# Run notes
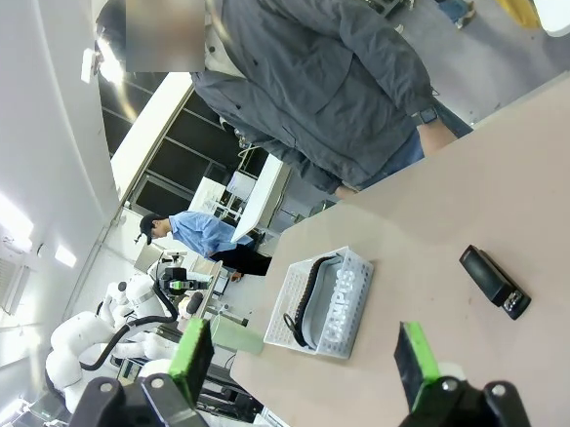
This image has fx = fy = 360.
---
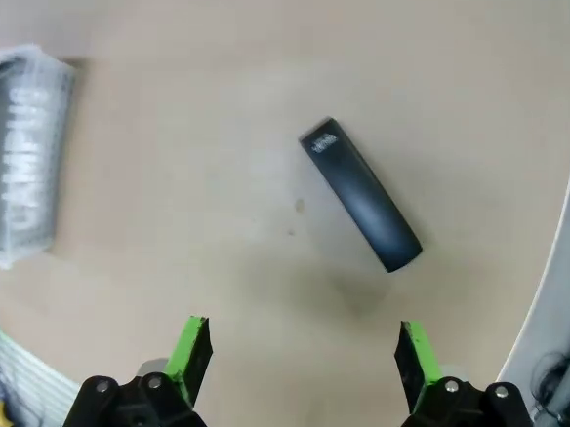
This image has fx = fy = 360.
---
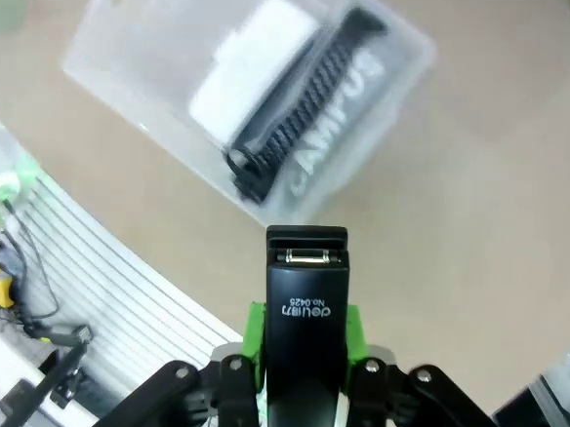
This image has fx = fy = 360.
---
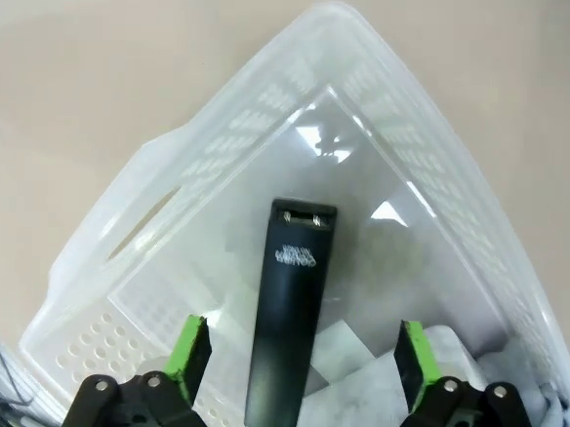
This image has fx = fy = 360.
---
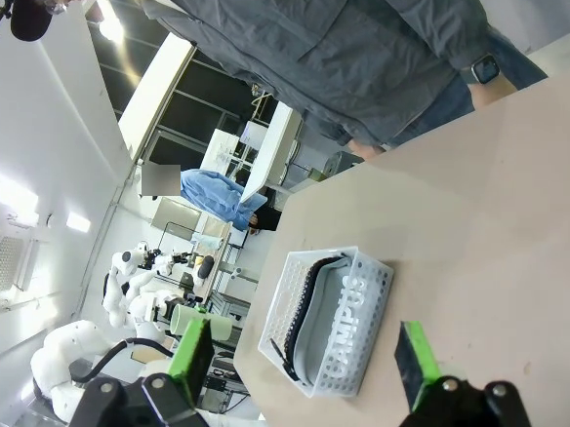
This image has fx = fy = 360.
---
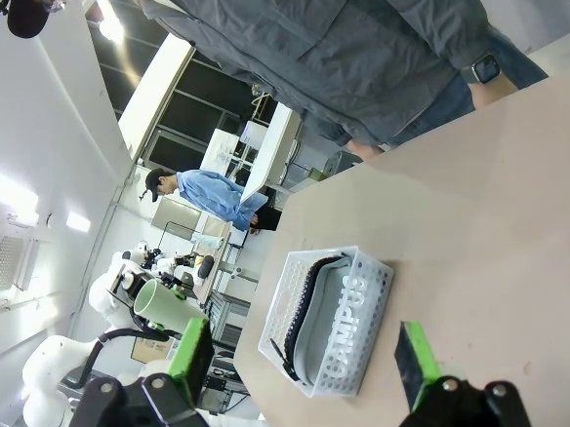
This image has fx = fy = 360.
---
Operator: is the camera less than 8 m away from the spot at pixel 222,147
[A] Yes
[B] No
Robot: A
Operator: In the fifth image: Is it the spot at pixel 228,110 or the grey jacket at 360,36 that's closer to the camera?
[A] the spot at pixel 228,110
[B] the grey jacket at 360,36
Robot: B
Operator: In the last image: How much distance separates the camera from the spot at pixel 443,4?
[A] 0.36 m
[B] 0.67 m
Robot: A
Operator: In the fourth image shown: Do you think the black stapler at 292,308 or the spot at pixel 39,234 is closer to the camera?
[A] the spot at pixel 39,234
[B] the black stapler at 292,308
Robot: B
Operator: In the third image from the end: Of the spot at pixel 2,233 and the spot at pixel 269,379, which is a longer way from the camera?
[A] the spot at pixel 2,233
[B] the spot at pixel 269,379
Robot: A
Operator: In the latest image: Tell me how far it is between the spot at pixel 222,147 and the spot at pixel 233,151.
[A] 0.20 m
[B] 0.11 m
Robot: A
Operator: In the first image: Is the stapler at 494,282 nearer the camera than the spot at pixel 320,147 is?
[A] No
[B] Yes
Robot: B
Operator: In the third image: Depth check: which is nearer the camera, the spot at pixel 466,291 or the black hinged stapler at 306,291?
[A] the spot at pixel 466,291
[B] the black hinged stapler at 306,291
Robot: B
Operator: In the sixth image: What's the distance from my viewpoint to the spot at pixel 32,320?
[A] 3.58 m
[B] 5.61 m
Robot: A
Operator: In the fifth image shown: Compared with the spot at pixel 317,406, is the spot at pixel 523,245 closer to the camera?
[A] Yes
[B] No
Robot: A
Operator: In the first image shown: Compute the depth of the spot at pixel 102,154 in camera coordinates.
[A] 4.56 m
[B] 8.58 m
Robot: A
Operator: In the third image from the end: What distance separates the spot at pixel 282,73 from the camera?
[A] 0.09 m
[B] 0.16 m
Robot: B
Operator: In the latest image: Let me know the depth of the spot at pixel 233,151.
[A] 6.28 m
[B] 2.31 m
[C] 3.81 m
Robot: A
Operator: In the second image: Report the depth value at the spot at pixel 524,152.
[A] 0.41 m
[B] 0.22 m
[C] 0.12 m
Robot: B
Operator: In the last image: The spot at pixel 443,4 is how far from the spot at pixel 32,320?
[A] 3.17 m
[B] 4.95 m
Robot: B
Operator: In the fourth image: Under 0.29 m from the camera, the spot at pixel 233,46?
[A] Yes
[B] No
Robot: A
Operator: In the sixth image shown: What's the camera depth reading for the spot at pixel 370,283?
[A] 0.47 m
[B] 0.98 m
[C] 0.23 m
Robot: A
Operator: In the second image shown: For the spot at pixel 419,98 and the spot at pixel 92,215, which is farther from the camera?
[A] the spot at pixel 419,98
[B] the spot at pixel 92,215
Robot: B
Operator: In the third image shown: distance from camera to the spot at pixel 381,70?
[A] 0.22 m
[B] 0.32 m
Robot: B
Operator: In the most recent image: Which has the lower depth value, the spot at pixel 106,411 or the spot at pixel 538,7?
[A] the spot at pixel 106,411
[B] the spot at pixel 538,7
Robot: A
